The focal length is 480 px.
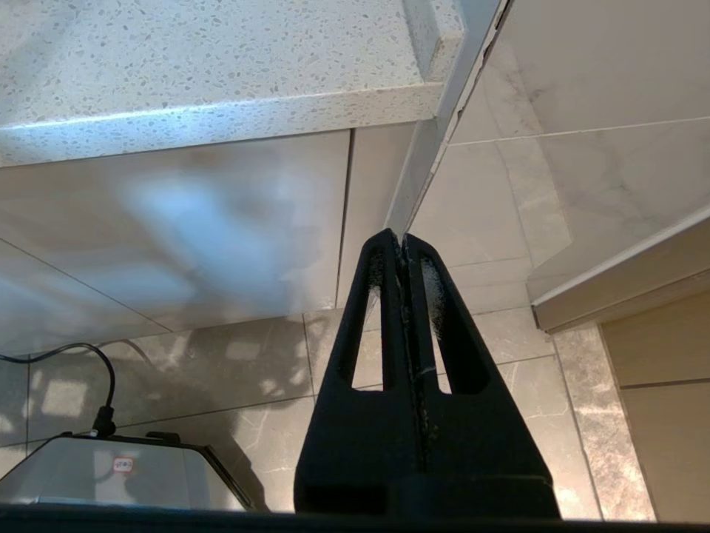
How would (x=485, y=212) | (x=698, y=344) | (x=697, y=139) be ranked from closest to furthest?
(x=697, y=139) < (x=485, y=212) < (x=698, y=344)

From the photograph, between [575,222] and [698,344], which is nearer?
[575,222]

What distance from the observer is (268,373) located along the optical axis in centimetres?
113.6

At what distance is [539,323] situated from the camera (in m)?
1.190

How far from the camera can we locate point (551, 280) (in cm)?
96.1

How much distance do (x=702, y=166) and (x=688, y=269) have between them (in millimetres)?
272

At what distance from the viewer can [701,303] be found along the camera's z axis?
915 millimetres

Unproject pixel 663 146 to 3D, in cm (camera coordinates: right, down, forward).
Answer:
(27.0, -10.6, 41.5)

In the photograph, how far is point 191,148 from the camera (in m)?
0.359

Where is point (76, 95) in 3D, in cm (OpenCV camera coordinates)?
(-16.8, -10.3, 28.4)

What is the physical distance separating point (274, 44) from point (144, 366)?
995 mm

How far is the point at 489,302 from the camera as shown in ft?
3.560

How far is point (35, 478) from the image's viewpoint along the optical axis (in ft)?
2.720

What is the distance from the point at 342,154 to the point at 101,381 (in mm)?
972

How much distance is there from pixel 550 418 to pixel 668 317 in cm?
36.7

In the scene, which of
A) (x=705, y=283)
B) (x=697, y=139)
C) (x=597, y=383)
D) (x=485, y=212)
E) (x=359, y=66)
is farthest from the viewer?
(x=597, y=383)

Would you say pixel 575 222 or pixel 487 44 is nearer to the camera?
pixel 487 44

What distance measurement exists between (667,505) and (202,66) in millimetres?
1385

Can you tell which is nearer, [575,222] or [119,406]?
[575,222]

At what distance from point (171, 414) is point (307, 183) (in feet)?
2.815

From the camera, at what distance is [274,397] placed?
1.128 m

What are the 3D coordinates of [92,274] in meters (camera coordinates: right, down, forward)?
(-0.343, 0.010, 0.617)

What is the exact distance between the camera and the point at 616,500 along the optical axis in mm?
1141
